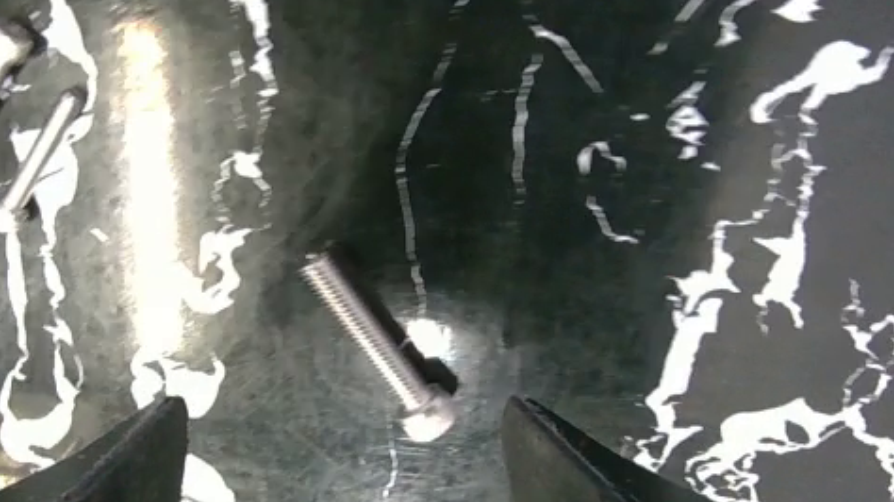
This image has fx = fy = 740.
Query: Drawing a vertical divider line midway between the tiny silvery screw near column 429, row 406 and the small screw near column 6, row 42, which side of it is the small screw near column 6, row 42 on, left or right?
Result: Left.
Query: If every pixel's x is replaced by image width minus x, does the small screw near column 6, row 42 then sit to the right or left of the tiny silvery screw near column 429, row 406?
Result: Right.
